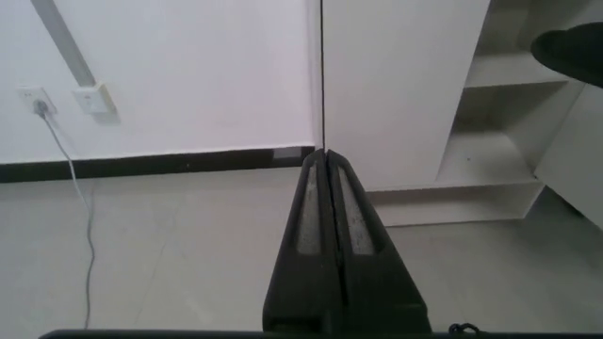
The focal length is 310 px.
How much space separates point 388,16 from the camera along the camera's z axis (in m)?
0.414

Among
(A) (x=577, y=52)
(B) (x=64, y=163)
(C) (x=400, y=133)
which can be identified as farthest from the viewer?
(B) (x=64, y=163)

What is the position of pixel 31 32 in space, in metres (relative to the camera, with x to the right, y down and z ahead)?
(-0.574, -0.301, 0.645)

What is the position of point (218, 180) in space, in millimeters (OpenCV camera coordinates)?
(-227, 20, 848)

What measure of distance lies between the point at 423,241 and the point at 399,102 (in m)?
0.354

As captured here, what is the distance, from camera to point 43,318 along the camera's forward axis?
599 mm

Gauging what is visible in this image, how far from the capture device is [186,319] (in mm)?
585

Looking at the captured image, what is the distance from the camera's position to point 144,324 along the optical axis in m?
0.578

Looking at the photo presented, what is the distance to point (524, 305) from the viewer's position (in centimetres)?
58.0

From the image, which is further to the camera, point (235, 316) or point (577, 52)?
point (235, 316)

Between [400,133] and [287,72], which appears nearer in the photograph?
[400,133]

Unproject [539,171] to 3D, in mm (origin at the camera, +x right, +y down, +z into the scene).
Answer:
(491, -2, 615)

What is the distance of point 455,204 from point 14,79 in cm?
108.8

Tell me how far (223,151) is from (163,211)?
220 millimetres

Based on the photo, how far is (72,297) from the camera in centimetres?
62.9

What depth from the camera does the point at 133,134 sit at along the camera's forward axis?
802 millimetres

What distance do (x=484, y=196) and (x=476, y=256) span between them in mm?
164

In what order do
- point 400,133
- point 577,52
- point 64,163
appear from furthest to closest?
point 64,163
point 400,133
point 577,52

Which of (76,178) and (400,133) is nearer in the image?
(400,133)

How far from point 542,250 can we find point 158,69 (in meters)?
0.957

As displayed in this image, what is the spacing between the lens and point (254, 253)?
68.4cm

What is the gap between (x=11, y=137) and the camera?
799 millimetres

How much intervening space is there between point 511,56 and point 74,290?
104.2cm
